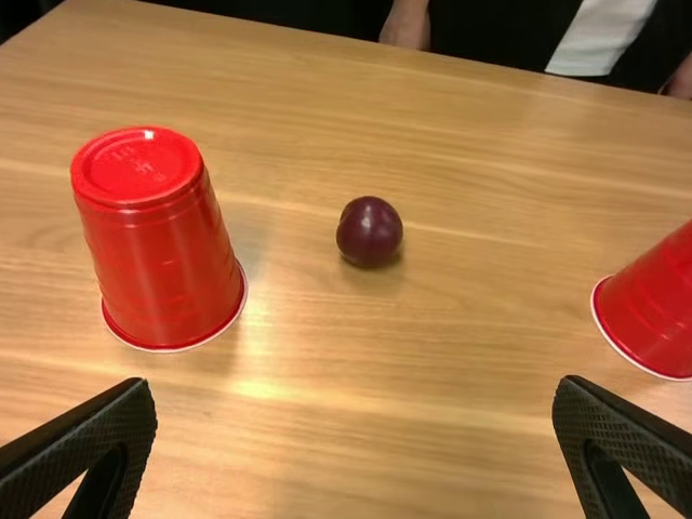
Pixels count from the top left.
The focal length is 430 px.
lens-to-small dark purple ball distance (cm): 30.5
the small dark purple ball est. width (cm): 4.9
